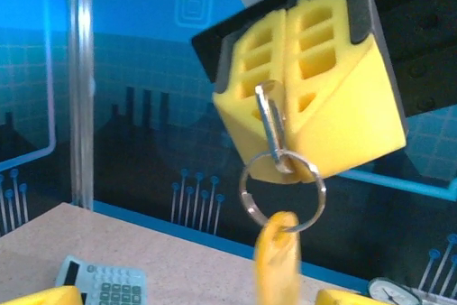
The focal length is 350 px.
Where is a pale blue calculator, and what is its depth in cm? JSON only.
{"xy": [104, 289], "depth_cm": 57.3}
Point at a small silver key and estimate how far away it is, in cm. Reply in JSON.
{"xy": [270, 123], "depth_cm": 8.3}
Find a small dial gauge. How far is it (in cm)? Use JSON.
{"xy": [397, 292], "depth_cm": 59.8}
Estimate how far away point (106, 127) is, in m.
0.84
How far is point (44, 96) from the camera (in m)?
0.74
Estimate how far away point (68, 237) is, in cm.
74.1
